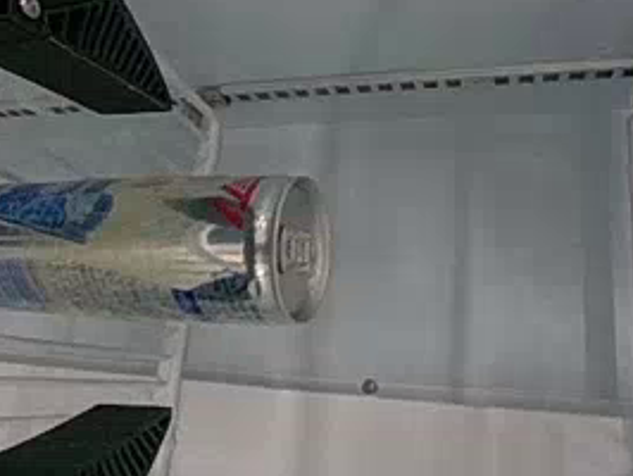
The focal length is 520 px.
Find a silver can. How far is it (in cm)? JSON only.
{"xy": [132, 251], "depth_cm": 16.9}
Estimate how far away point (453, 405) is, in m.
0.29
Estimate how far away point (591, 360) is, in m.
0.30
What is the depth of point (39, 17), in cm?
11.2
